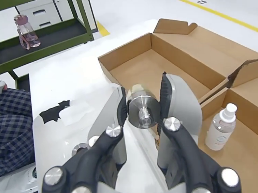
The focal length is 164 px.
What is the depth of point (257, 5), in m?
2.251
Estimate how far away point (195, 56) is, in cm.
46.4
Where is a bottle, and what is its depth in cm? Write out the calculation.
Pixel: (220, 129)
Edges: (211, 121), (233, 132)
Size in the image = sqrt((233 - 211)**2 + (132 - 121)**2) = 25 px
Physical size ~ 4.1 cm
Depth = focal length * physical size / size in the image = 164 * 4.1 / 25 = 26.9 cm
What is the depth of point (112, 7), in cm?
260.6
